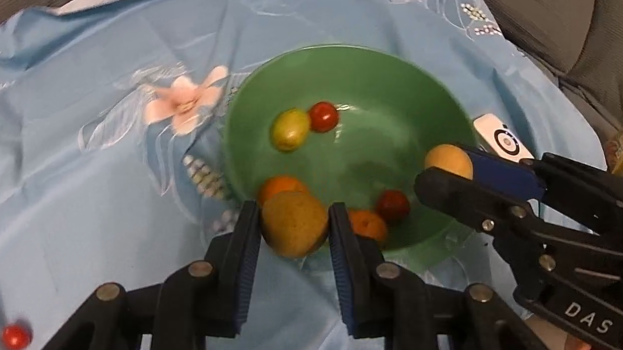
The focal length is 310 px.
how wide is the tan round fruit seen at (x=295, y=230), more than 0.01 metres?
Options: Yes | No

Yes

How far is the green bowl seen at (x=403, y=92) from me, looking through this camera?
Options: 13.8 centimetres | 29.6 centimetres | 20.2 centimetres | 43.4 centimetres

29.6 centimetres

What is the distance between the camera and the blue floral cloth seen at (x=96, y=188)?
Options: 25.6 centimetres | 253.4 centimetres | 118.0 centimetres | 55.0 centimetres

25.6 centimetres

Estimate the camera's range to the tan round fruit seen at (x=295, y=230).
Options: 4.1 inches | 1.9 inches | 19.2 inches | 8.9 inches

4.1 inches

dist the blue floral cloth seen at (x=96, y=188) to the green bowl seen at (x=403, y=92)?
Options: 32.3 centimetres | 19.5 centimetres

32.3 centimetres

